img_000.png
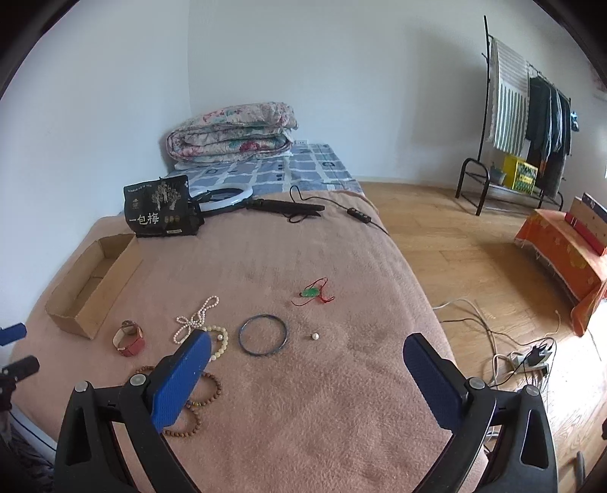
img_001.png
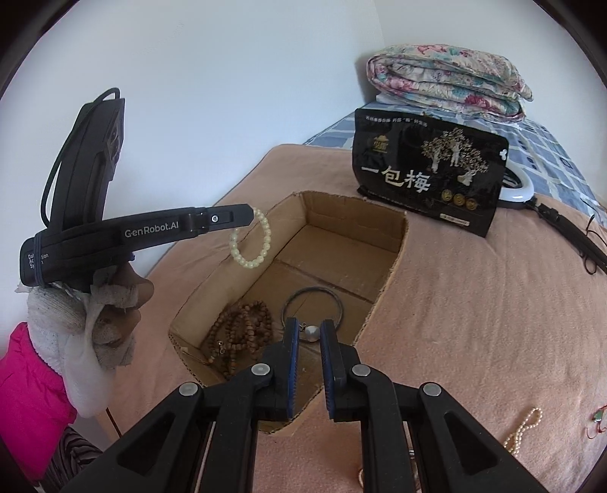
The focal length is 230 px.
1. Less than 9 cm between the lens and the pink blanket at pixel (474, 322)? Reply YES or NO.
NO
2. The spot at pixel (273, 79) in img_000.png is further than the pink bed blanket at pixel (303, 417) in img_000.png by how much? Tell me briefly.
Around 103.9 cm, I think.
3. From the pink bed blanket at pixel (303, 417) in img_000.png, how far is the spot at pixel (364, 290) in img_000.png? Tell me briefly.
22.9 cm or so.
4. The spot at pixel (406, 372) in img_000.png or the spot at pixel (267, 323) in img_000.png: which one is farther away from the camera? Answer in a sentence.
The spot at pixel (267, 323) in img_000.png is further away.
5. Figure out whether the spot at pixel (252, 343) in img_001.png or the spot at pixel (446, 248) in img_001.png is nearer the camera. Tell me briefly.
Closer: the spot at pixel (252, 343) in img_001.png
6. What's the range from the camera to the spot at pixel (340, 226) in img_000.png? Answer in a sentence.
It's 55.1 cm away.
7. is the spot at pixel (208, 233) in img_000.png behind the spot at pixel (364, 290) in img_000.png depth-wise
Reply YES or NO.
YES
